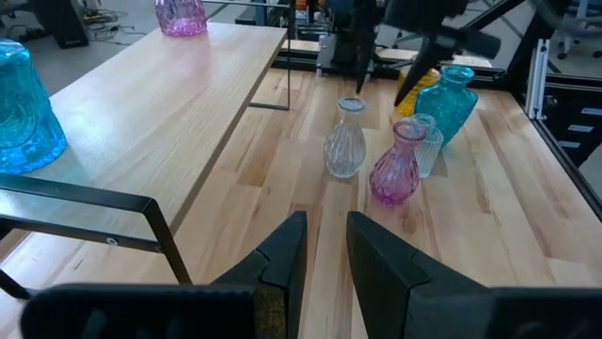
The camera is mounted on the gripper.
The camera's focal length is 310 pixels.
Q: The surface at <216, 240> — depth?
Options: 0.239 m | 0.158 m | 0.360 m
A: 0.360 m
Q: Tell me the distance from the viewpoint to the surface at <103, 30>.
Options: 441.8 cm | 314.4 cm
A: 314.4 cm
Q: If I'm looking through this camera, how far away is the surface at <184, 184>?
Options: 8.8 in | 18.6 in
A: 8.8 in
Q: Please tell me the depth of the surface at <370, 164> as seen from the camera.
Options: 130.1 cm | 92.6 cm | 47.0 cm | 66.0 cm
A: 47.0 cm
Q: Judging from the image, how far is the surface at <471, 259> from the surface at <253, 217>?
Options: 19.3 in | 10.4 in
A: 10.4 in
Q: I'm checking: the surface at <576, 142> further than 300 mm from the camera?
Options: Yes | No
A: Yes
